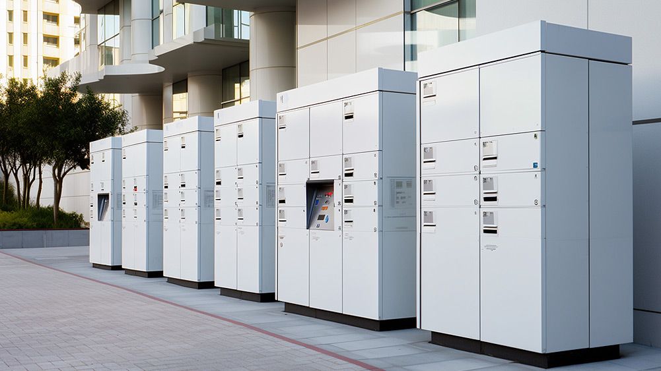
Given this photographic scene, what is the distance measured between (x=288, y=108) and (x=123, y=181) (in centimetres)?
838

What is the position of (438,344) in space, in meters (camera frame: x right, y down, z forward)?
(1.28, 1.91, 8.88)

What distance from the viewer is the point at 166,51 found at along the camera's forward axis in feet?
86.6

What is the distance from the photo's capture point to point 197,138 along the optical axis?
14.9 metres

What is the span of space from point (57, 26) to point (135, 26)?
4742 cm

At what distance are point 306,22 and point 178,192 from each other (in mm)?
5258

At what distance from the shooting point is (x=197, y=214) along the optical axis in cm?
1502

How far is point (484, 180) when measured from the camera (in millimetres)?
8125

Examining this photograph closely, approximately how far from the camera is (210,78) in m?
29.7

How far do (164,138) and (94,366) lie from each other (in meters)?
9.09

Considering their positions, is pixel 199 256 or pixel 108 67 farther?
pixel 108 67

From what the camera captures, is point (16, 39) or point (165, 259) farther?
point (16, 39)

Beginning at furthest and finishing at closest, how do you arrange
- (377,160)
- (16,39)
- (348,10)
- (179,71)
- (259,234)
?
(16,39) > (179,71) > (348,10) > (259,234) > (377,160)

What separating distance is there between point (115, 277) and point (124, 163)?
2846 millimetres

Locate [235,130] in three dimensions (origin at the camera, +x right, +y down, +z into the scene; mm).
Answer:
(-1721, -1004, 13469)

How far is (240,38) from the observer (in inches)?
980

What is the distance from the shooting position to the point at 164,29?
3203 cm

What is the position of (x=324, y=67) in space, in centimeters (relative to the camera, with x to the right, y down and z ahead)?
(-14, -273, 1716)

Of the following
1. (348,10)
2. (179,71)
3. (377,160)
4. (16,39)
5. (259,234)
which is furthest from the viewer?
(16,39)

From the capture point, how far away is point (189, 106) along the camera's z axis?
30.3 metres

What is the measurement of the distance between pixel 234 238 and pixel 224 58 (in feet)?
49.7

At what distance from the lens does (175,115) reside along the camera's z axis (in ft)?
107

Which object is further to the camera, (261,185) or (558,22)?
(261,185)
